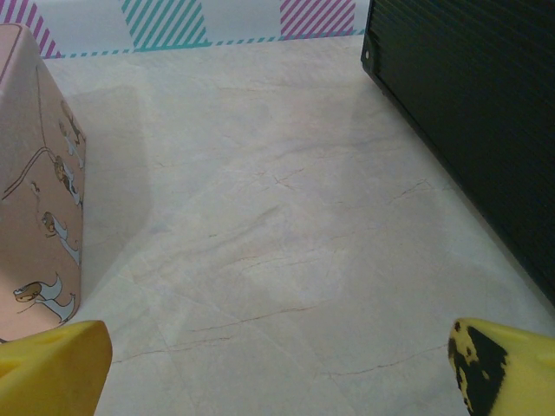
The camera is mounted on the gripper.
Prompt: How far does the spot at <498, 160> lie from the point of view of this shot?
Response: 174 mm

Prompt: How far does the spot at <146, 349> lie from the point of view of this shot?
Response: 163 mm

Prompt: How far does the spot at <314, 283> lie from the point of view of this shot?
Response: 182 mm

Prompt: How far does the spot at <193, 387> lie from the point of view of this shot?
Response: 151 mm

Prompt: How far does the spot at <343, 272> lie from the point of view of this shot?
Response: 186 mm

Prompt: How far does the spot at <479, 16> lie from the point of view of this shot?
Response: 166 mm

